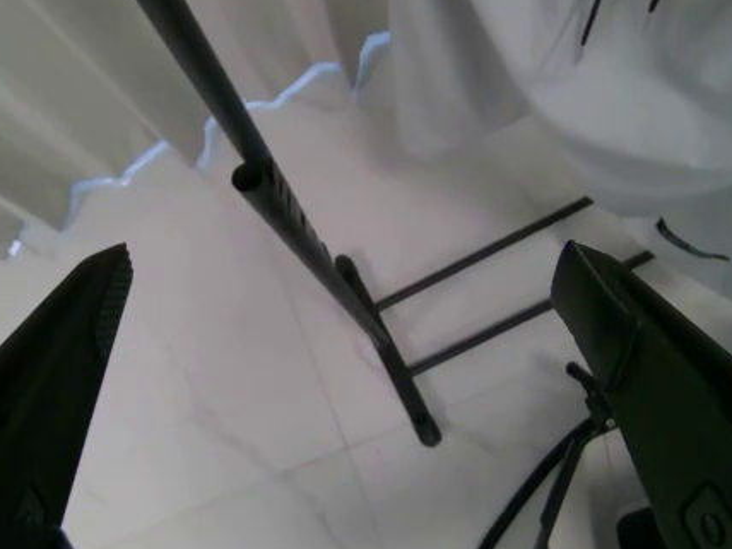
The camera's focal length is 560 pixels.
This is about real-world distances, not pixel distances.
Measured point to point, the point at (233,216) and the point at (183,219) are 125 millimetres apart.
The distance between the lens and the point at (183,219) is 1272 millimetres.
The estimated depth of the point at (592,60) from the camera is 504 millimetres.
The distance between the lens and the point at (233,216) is 1256 millimetres.
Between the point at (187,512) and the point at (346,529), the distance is 323 millimetres.
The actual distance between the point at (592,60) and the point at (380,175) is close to 745 millimetres.
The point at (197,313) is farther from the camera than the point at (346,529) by 173 millimetres.
